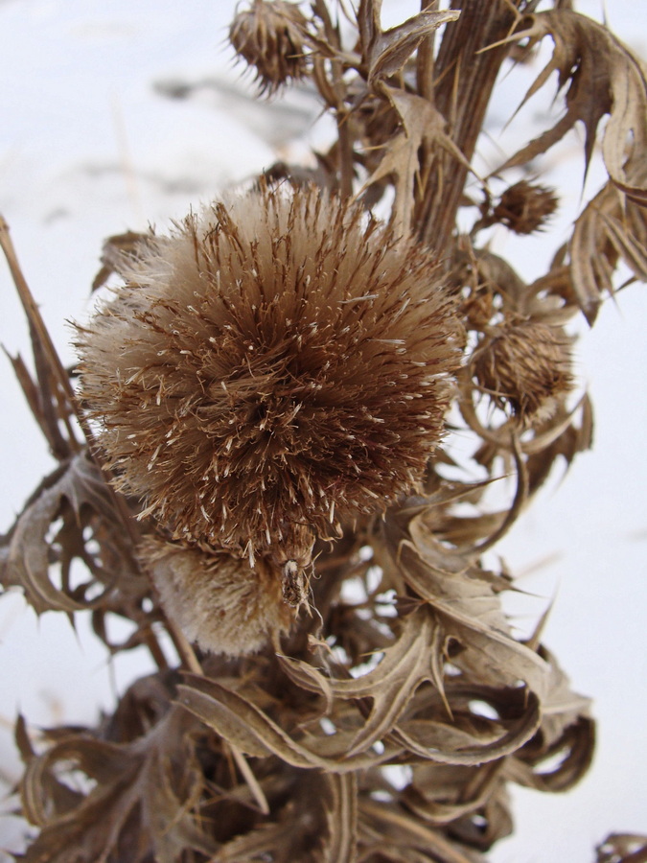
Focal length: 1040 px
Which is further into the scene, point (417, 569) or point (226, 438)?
Point (417, 569).

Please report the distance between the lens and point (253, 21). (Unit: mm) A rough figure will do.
About 155 mm.

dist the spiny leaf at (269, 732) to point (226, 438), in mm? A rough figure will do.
About 49 mm.

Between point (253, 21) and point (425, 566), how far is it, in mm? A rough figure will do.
About 86 mm.

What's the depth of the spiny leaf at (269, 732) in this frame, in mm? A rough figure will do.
About 156 mm.

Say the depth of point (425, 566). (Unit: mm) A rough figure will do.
About 161 mm.

